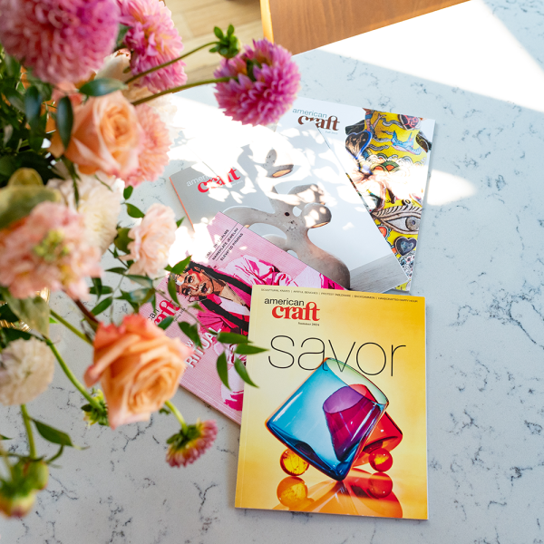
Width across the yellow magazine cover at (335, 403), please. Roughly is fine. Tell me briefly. Approximately 9 in.
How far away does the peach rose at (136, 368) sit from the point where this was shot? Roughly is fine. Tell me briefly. Estimated at 20 in.
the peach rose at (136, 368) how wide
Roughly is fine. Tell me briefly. Probably around 3 in.
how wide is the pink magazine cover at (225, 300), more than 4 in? yes
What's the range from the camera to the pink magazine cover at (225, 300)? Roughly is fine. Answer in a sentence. That's 33 in.
